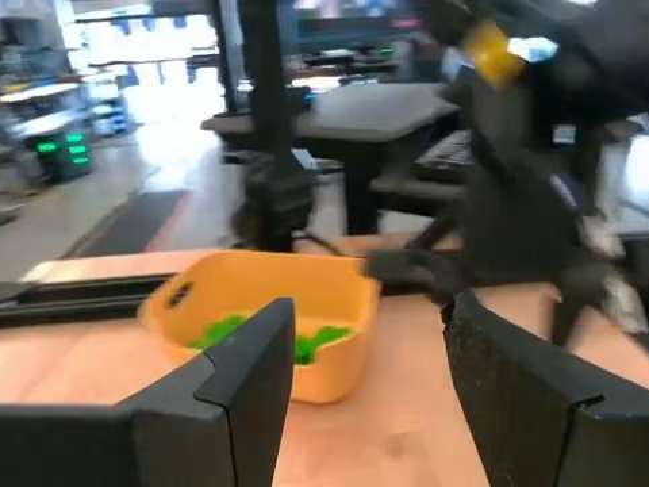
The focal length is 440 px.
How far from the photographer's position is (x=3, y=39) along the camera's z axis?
4273 mm

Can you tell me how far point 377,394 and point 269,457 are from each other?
328 millimetres

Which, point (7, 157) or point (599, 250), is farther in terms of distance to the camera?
point (7, 157)

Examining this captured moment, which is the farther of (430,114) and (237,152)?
(237,152)

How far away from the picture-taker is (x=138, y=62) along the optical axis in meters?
5.11

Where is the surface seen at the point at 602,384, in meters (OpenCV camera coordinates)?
(0.040, 0.021, 0.063)

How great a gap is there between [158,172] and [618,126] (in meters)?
4.58

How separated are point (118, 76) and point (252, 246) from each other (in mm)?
5526

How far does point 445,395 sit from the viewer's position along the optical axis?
0.39 m

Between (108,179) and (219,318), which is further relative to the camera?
(108,179)

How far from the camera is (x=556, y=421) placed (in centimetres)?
6.0

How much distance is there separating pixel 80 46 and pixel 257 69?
18.044 ft

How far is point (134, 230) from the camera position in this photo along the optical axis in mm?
3059

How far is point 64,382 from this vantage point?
0.43 metres

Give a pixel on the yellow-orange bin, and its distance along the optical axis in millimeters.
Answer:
(337,368), 362 millimeters

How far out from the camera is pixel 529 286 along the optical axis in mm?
535

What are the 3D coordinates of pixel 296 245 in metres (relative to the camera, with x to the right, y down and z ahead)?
(-0.036, 0.003, 0.576)

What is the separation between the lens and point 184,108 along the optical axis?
214.81 inches
